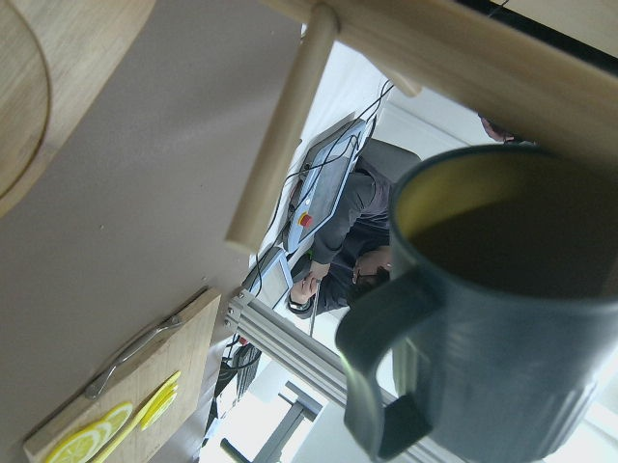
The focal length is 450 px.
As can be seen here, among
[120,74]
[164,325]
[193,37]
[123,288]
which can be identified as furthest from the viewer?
[164,325]

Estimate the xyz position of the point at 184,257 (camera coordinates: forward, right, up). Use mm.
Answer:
(441, -122, -22)

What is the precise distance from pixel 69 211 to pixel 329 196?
0.851 meters

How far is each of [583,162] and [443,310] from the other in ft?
0.185

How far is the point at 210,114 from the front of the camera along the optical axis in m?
0.343

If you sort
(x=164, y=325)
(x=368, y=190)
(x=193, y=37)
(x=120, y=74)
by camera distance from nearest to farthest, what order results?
(x=120, y=74) < (x=193, y=37) < (x=164, y=325) < (x=368, y=190)

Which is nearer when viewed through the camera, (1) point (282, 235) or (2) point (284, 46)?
(2) point (284, 46)

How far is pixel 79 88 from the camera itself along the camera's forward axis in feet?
0.727

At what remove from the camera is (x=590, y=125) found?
0.377 feet

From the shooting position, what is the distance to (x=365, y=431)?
0.144 m

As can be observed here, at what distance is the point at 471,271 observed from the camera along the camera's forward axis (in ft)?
0.575

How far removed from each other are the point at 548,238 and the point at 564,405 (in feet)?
0.189

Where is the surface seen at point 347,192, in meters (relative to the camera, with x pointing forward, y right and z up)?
(1.206, 0.101, 0.112)

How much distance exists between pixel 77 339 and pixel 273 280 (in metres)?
0.754

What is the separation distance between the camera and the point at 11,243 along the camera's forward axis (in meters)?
0.247

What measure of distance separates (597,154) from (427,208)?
0.059 m

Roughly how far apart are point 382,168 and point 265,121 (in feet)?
4.073

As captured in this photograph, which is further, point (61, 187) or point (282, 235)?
point (282, 235)

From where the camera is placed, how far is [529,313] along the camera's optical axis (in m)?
0.112

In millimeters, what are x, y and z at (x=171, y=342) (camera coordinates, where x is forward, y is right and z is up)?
(491, -151, -119)

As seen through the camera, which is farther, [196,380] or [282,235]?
[282,235]

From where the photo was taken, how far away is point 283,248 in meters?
1.106

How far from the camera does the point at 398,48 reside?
13.2cm
